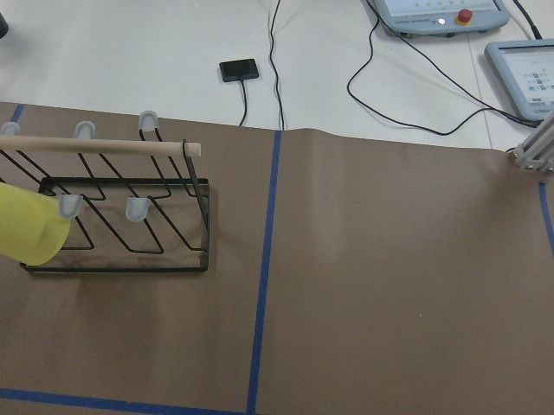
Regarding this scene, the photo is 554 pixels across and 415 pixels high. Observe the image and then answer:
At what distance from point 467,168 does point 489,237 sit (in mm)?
115

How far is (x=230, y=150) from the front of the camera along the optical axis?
1.982ft

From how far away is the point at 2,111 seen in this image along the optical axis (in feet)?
2.022

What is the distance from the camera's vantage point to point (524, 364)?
483mm

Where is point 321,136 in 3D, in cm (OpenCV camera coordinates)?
(6.9, -11.3, 62.1)

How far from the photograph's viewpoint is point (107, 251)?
52.0 cm

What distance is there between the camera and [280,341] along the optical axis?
481mm

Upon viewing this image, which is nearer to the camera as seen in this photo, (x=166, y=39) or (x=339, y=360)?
(x=339, y=360)

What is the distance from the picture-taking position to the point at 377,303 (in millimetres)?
508

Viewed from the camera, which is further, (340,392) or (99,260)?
(99,260)

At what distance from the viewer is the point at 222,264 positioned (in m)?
0.522

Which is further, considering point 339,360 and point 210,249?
point 210,249

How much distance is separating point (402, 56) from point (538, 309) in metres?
0.590

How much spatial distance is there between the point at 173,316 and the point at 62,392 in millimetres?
141

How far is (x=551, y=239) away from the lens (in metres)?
0.561

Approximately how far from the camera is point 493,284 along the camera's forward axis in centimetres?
52.7

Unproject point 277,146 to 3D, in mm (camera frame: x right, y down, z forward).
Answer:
(1, -95, 611)

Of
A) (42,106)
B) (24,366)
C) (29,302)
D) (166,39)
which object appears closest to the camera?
(24,366)

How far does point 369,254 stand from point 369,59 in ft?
1.677

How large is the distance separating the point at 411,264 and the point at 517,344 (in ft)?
0.508

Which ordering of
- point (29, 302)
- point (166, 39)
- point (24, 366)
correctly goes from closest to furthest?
point (24, 366) → point (29, 302) → point (166, 39)

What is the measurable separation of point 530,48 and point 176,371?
0.935 meters

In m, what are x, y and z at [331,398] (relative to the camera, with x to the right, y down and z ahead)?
(0.061, 0.215, 0.456)
